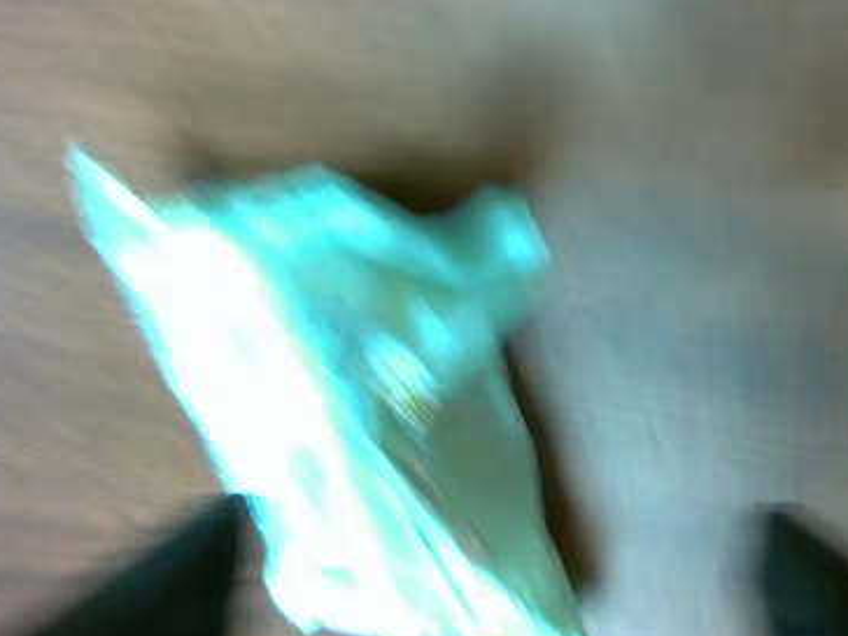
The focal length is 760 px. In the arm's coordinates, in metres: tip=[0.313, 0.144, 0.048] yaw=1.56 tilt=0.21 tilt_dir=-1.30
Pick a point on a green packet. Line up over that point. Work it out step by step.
Green packet: at (324, 306)
Spot straight below the gripper: (563, 305)
Offset right in the picture: about -0.030 m
Offset up in the picture: about 0.018 m
Picture right, in the arm's axes = (cos(yaw), sin(yaw)) = (cos(1.56), sin(1.56)) = (0.011, 1.000)
Picture up, in the arm's axes = (-sin(yaw), cos(yaw)) = (-1.000, 0.011)
Move = offset right * picture right + offset up * picture up = -0.030 * (0.011, 1.000) + 0.018 * (-1.000, 0.011) = (-0.018, -0.030) m
Target = tip + move = (0.313, 0.144) + (-0.018, -0.030) = (0.295, 0.114) m
Distance to move = sqrt((-0.018)^2 + (-0.030)^2) = 0.035 m
Lined up already (within 0.02 m)? 0.035 >= 0.02, so no
